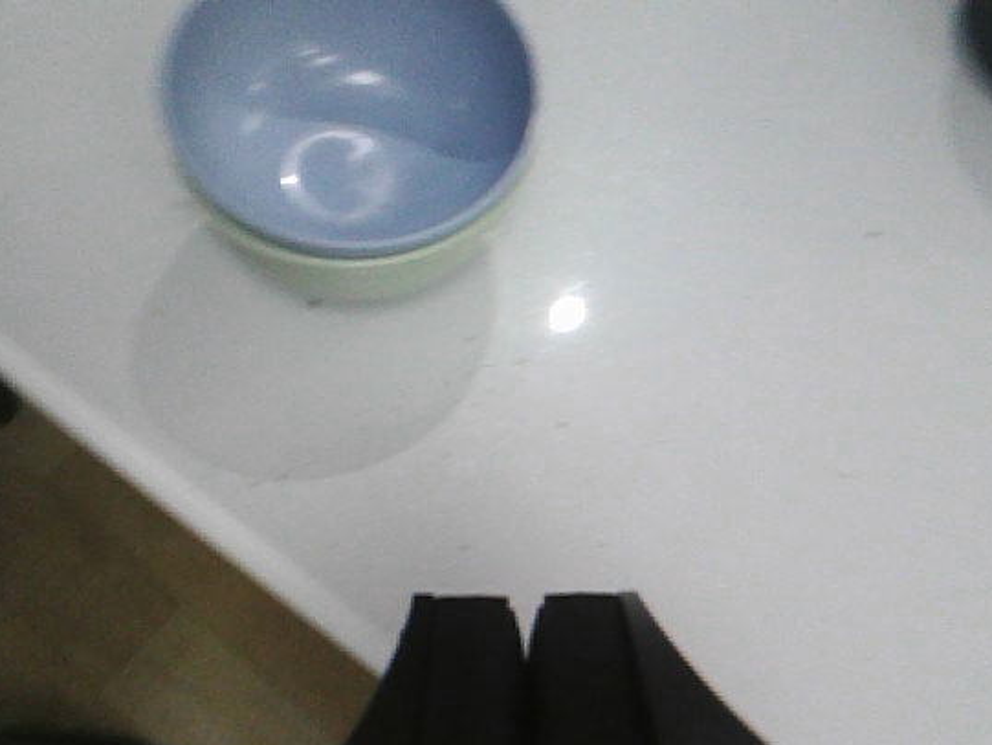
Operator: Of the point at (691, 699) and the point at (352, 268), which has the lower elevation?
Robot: The point at (352, 268)
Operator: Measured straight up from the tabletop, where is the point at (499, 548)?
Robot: Around 0.0cm
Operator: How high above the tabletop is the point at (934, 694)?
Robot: Around 0.0cm
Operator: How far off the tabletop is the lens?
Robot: Around 31.5cm
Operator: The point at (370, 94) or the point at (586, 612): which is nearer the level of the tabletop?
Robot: The point at (370, 94)
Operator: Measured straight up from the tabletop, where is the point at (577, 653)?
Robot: Around 21.4cm
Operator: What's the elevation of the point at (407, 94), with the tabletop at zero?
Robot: Around 3.0cm
